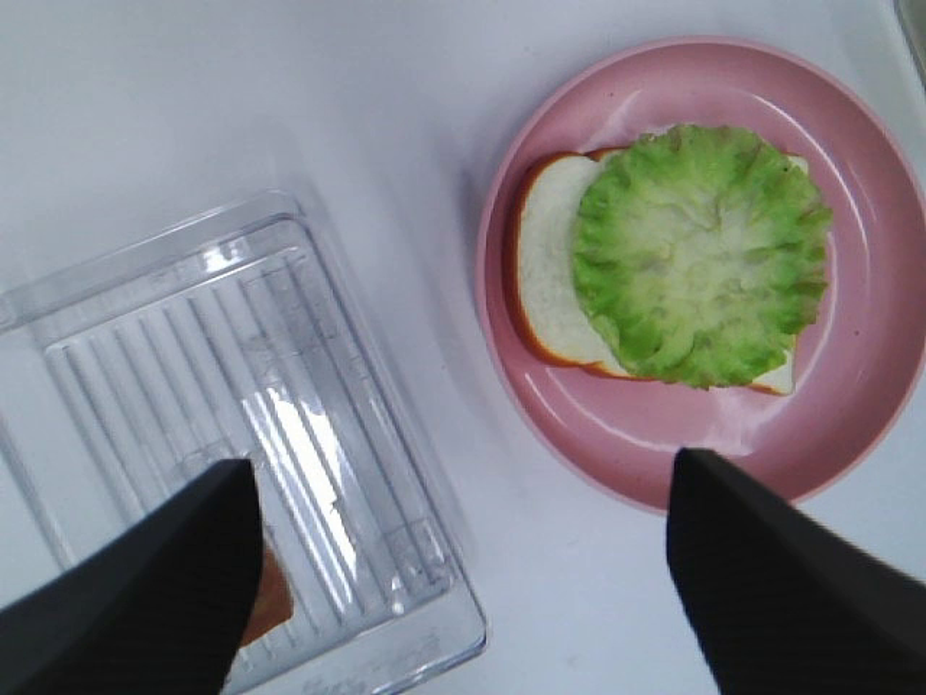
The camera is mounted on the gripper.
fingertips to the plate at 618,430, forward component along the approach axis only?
That'd be 19.0 centimetres.
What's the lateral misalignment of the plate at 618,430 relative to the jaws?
My estimate is 7.6 centimetres right.
